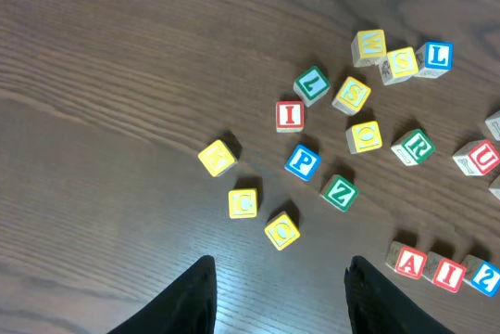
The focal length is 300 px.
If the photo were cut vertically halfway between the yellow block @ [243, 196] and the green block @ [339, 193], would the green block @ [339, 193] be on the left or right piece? Right.
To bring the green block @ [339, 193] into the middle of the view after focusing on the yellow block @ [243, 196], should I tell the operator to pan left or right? Right.
